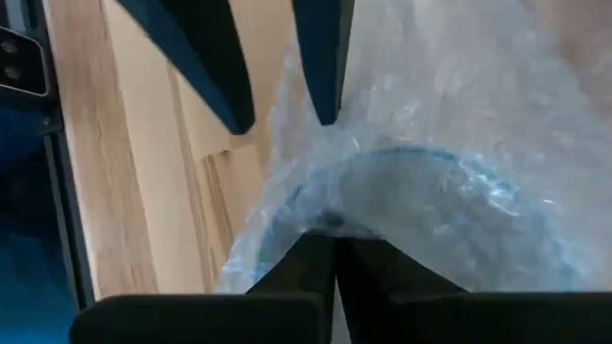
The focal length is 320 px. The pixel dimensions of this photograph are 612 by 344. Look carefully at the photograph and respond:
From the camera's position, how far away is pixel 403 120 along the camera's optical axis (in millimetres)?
187

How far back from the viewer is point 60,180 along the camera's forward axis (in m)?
0.23

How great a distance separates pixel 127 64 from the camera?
224 millimetres

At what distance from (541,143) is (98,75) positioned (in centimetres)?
29.0

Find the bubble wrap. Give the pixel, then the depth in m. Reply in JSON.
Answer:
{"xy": [436, 113], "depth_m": 0.185}

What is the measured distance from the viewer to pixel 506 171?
6.86 inches

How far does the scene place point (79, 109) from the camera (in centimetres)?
23.0

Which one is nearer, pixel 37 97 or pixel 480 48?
pixel 480 48

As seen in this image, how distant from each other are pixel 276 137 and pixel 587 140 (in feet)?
0.57

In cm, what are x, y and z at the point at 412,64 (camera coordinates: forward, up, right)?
(18.8, 6.4, 6.3)

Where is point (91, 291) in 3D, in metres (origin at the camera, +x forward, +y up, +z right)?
(0.222, -0.084, -0.151)

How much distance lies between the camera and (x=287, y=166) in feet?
0.65

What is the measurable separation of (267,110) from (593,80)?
184 millimetres

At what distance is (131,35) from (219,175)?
0.12 metres

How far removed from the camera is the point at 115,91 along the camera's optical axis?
22.5 centimetres

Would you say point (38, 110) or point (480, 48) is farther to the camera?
point (38, 110)

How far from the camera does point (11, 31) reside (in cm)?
21.1

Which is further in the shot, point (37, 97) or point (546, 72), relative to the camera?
point (37, 97)
